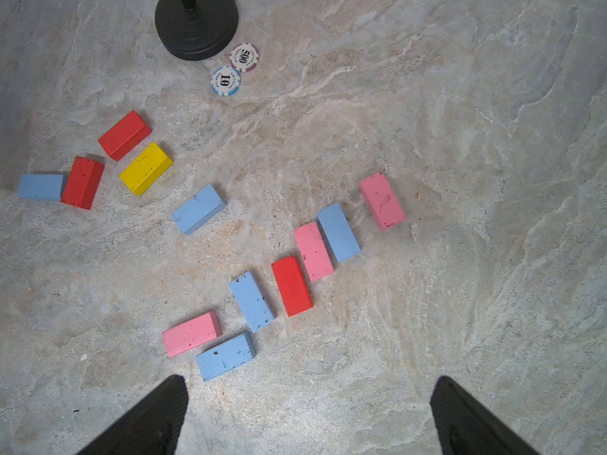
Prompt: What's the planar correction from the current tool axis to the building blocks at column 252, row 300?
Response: left: 6.4 centimeters / down: 10.1 centimeters

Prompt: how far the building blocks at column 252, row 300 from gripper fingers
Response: 20.7 centimeters

